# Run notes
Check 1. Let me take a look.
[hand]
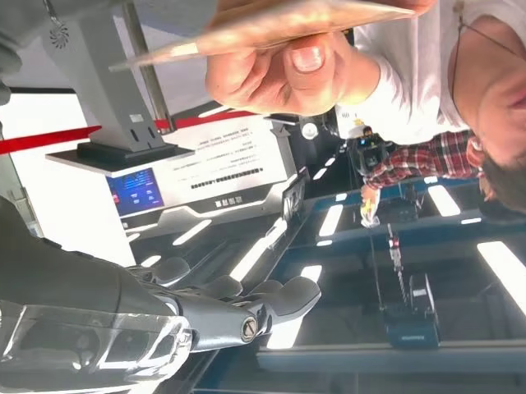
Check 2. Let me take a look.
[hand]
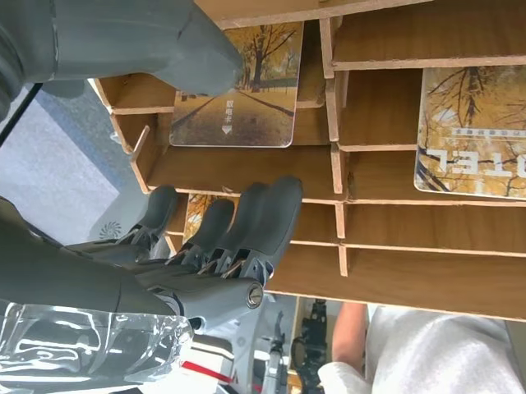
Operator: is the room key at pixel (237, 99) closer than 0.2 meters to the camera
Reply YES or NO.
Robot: YES
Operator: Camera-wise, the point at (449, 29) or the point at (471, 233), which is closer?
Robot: the point at (449, 29)
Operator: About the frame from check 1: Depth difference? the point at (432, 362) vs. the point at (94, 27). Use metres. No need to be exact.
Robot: 0.8 meters
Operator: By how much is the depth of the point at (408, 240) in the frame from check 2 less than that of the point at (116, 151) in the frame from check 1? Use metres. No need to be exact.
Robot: 1.0 meters
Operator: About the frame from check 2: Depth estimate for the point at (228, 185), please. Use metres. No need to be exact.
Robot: 0.2 meters
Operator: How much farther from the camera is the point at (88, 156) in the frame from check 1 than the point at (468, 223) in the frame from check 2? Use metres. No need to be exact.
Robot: 1.0 meters
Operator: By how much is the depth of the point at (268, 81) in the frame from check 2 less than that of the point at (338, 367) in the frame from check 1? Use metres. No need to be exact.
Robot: 2.1 meters
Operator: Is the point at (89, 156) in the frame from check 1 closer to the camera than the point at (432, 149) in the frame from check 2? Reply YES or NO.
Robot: NO
